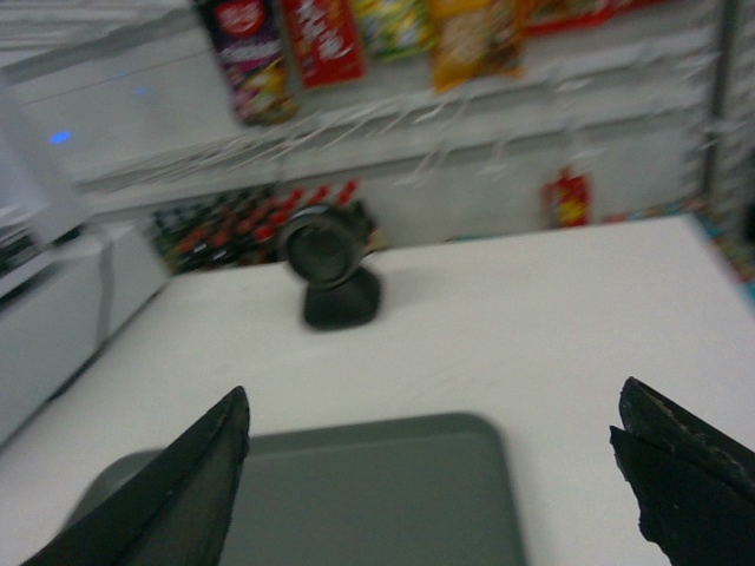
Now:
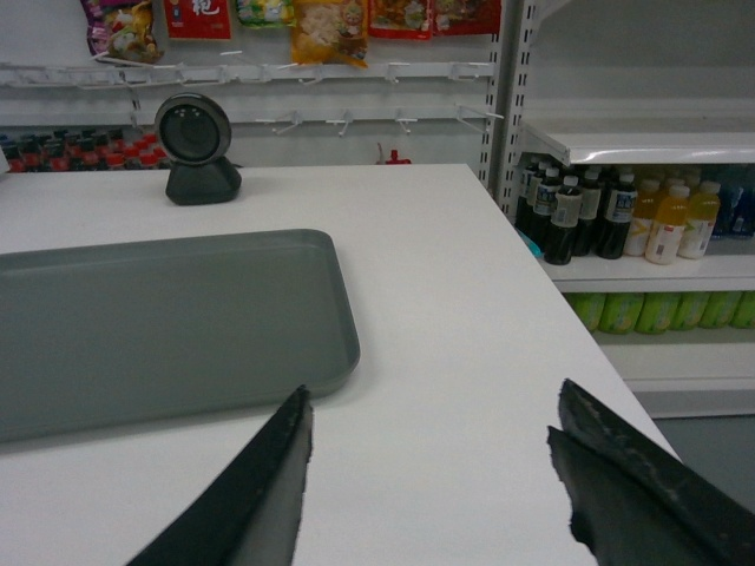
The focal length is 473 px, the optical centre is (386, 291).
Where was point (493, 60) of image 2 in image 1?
[700, 26]
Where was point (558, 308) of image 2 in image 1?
out of view
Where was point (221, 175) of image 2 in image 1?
[358, 293]
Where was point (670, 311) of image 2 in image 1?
out of view
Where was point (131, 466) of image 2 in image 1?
out of view
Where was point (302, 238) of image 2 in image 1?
[461, 425]
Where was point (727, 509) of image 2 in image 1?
on the gripper
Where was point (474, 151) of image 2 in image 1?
[676, 150]
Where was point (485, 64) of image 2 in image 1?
[688, 35]
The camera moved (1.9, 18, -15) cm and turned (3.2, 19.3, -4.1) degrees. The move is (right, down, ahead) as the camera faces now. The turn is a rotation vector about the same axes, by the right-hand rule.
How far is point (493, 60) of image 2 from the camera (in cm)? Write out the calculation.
In image 1: (700, 26)
Lens distortion: small
Corrected for the turn = (700, 26) rotated by (-3.2, -19.3, 4.1) degrees = (515, 108)
Disparity in y = 108 − 60 = 48 px
Pixels from centre = 108 − 291 = -183 px
Depth = (focal length × move down − pixels from centre × move ahead) / disparity = (473 × 18 − (-183) × (-15)) / 48 = (8514 − 2745) / 48 = 5769 / 48 = 120.2 cm
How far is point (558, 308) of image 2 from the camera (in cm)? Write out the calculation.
In image 1: out of view, so can't triangulate
Depth by eye ≈ 41.5 cm
